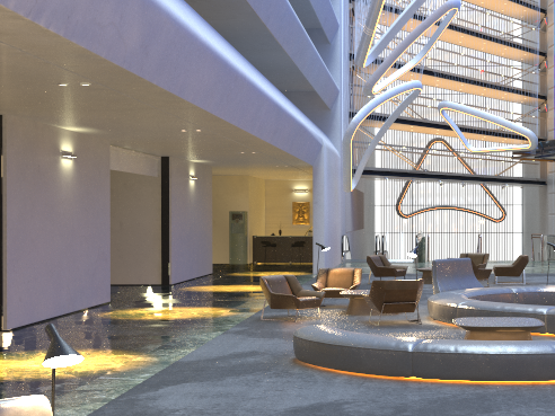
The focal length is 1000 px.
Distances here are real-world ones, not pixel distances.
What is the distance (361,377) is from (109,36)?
14.9 ft

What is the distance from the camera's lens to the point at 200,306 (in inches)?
813

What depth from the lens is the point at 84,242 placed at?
20.1 meters

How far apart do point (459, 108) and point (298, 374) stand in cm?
2860

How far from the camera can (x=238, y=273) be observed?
32.7 meters

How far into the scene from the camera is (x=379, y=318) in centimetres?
1757

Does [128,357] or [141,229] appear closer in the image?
[128,357]

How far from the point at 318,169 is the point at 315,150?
1.28 metres

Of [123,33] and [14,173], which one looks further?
[14,173]

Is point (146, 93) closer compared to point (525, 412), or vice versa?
point (525, 412)

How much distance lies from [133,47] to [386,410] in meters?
5.00

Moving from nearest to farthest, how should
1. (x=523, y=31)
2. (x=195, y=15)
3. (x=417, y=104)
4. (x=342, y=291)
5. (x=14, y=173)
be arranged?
(x=195, y=15)
(x=14, y=173)
(x=342, y=291)
(x=417, y=104)
(x=523, y=31)

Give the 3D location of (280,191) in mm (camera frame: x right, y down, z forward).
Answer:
(149, -733, 43744)

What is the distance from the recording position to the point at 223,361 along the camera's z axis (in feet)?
41.2

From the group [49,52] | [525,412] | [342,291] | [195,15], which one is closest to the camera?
[525,412]

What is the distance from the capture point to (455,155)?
51.0 meters

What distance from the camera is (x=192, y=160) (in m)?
29.4

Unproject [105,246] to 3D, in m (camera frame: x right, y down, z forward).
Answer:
(-3.56, 0.81, 21.44)

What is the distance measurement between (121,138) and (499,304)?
937 cm

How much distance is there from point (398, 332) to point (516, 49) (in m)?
43.8

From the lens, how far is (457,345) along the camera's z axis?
10629 millimetres

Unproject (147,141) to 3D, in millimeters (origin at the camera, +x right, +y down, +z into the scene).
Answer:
(-2789, -1438, 22123)

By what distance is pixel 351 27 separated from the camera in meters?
44.5
